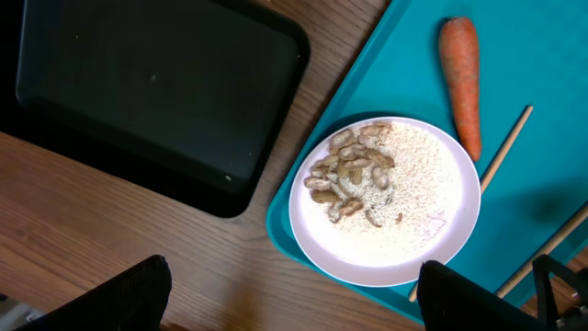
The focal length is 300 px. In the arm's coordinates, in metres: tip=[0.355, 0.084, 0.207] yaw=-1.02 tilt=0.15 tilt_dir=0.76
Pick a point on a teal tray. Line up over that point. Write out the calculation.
Teal tray: at (531, 30)
Going straight down, the gripper lands at: (301, 135)
Offset right in the image ≈ 0.197 m
Offset up in the image ≈ 0.096 m
Image right, in the arm's axes = (cos(yaw), sin(yaw)) = (cos(-1.02), sin(-1.02)) = (0.523, -0.852)
Image up, in the arm's axes = (-sin(yaw), cos(yaw)) = (0.852, 0.523)
Move = offset right × image right + offset up × image up = 0.197 × (0.523, -0.852) + 0.096 × (0.852, 0.523) = (0.185, -0.118) m
Target = tip + move = (0.355, 0.084) + (0.185, -0.118) = (0.540, -0.034) m
Distance to move = √(0.185² + (-0.118)²) = 0.219 m
Lined up already (within 0.02 m)? 0.219 ≥ 0.02, so no
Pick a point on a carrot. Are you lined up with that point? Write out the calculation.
Carrot: at (457, 39)
Going straight down, the gripper lands at: (301, 135)
Offset right in the image ≈ 0.126 m
Offset up in the image ≈ 0.087 m
Image right, in the arm's axes = (cos(yaw), sin(yaw)) = (cos(-1.02), sin(-1.02)) = (0.523, -0.852)
Image up, in the arm's axes = (-sin(yaw), cos(yaw)) = (0.852, 0.523)
Move = offset right × image right + offset up × image up = 0.126 × (0.523, -0.852) + 0.087 × (0.852, 0.523) = (0.140, -0.062) m
Target = tip + move = (0.355, 0.084) + (0.140, -0.062) = (0.495, 0.022) m
Distance to move = √(0.140² + (-0.062)²) = 0.153 m
Lined up (within 0.02 m)? 0.153 ≥ 0.02, so no
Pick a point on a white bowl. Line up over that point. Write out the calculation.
White bowl: at (377, 276)
Going straight down, the gripper lands at: (301, 135)
Offset right in the image ≈ 0.086 m
Offset up in the image ≈ -0.153 m
Image right, in the arm's axes = (cos(yaw), sin(yaw)) = (cos(-1.02), sin(-1.02)) = (0.523, -0.852)
Image up, in the arm's axes = (-sin(yaw), cos(yaw)) = (0.852, 0.523)
Move = offset right × image right + offset up × image up = 0.086 × (0.523, -0.852) + (-0.153) × (0.852, 0.523) = (-0.085, -0.153) m
Target = tip + move = (0.355, 0.084) + (-0.085, -0.153) = (0.270, -0.069) m
Distance to move = √((-0.085)² + (-0.153)²) = 0.175 m
Lined up already (within 0.02 m)? 0.175 ≥ 0.02, so no
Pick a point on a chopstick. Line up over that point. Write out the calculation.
Chopstick: at (511, 138)
Going straight down, the gripper lands at: (301, 135)
Offset right in the image ≈ 0.200 m
Offset up in the image ≈ 0.003 m
Image right, in the arm's axes = (cos(yaw), sin(yaw)) = (cos(-1.02), sin(-1.02)) = (0.523, -0.852)
Image up, in the arm's axes = (-sin(yaw), cos(yaw)) = (0.852, 0.523)
Move = offset right × image right + offset up × image up = 0.200 × (0.523, -0.852) + 0.003 × (0.852, 0.523) = (0.107, -0.169) m
Target = tip + move = (0.355, 0.084) + (0.107, -0.169) = (0.462, -0.085) m
Distance to move = √(0.107² + (-0.169)²) = 0.200 m
Lined up already (within 0.02 m)? 0.200 ≥ 0.02, so no
